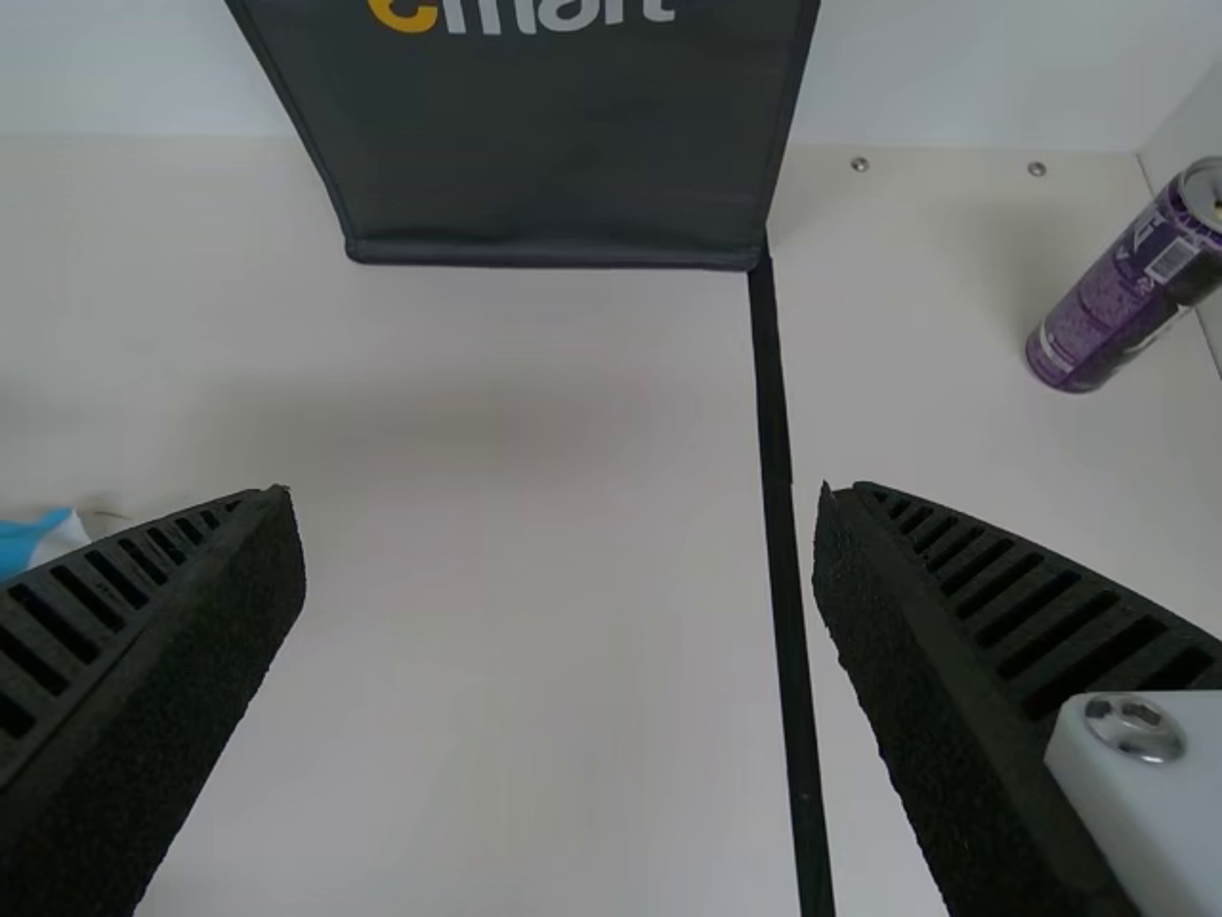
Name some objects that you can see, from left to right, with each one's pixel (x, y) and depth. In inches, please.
blue and white packet: [23, 547], 17.4 in
black emart bag: [487, 132], 17.6 in
purple can: [1169, 260], 15.4 in

